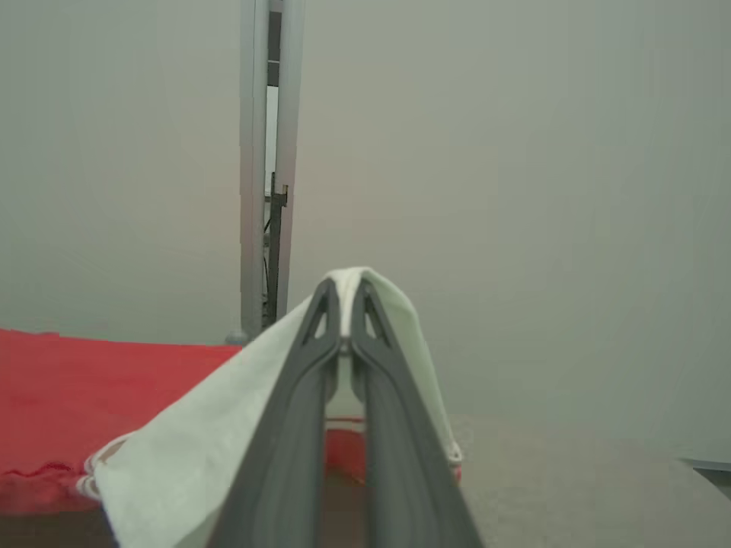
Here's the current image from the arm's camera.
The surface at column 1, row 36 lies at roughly 20.0 inches from the camera.
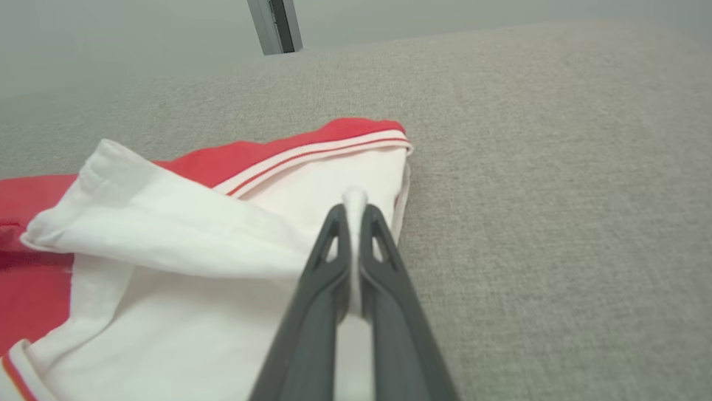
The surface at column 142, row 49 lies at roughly 26.9 inches from the camera.
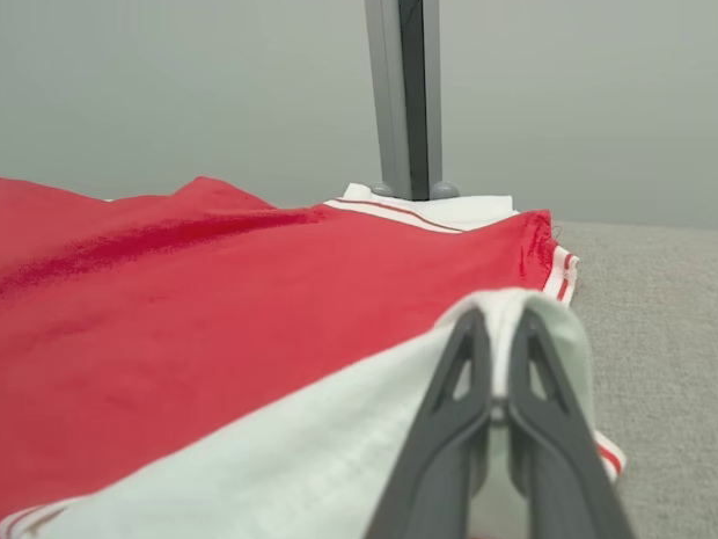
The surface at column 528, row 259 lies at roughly 12.1 inches from the camera.
